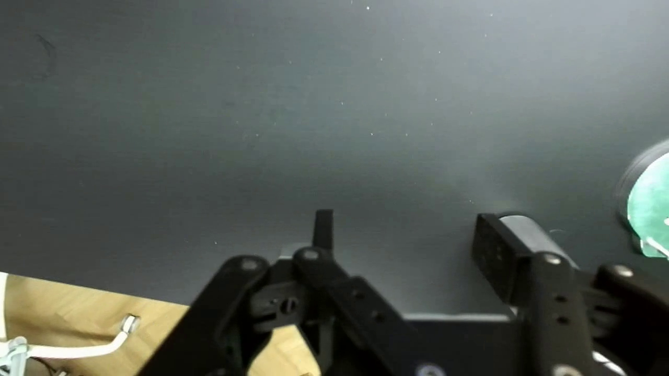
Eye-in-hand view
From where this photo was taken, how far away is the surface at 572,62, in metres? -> 0.465 metres
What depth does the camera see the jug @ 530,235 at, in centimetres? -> 48.8 centimetres
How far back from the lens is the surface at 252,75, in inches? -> 18.8 inches
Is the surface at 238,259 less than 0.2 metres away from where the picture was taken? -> yes
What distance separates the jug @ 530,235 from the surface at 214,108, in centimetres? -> 43.6 centimetres
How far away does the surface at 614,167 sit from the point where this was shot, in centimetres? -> 51.4 centimetres
